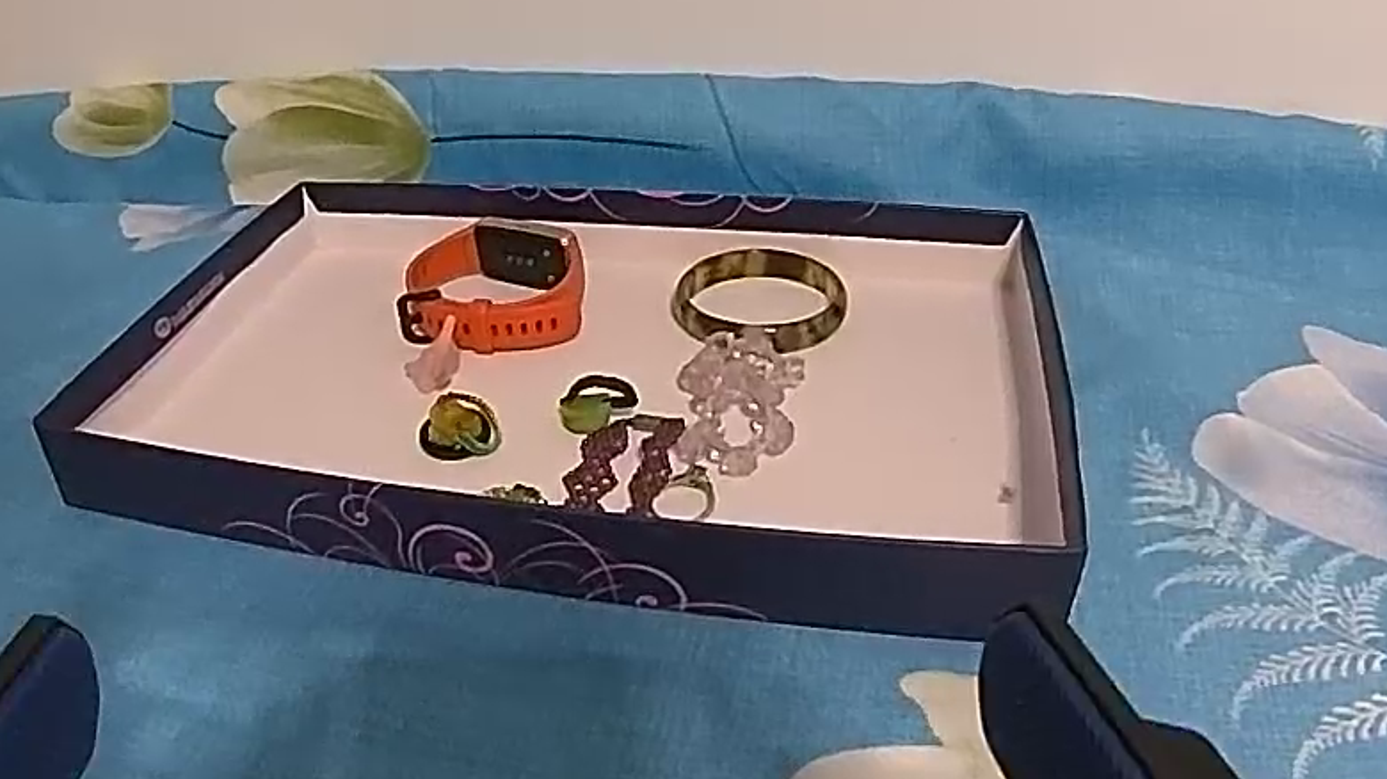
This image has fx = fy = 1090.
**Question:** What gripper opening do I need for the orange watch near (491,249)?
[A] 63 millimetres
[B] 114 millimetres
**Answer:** [A] 63 millimetres

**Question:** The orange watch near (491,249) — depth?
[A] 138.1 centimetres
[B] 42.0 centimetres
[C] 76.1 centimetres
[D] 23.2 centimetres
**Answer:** [B] 42.0 centimetres

